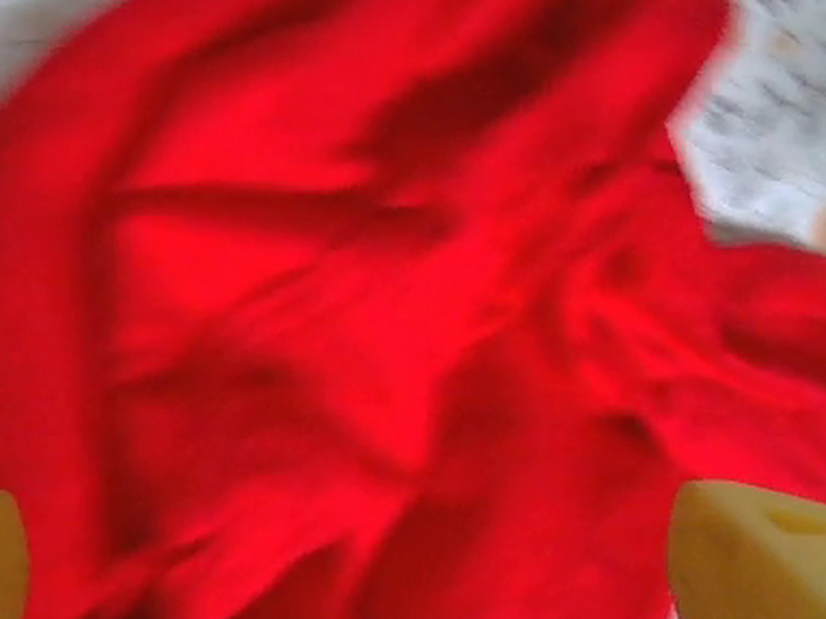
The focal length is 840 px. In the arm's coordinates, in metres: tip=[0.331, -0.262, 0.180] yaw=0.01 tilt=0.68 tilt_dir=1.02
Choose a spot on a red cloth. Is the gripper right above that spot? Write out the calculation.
Red cloth: at (331, 313)
Where the gripper would land: (141, 410)
Offset right in the picture ≈ 0.055 m
Offset up in the picture ≈ 0.023 m
Picture right, in the arm's axes = (cos(yaw), sin(yaw)) = (cos(0.01), sin(0.01)) = (1.000, 0.010)
Picture up, in the arm's axes = (-sin(yaw), cos(yaw)) = (-0.010, 1.000)
Move = offset right × picture right + offset up × picture up = 0.055 × (1.000, 0.010) + 0.023 × (-0.010, 1.000) = (0.055, 0.024) m
Goal = tip + move = (0.331, -0.262) + (0.055, 0.024) = (0.386, -0.238) m
Length of the move = √(0.055² + 0.024²) = 0.060 m
Lined up (within 0.02 m)? 0.060 ≥ 0.02, so no
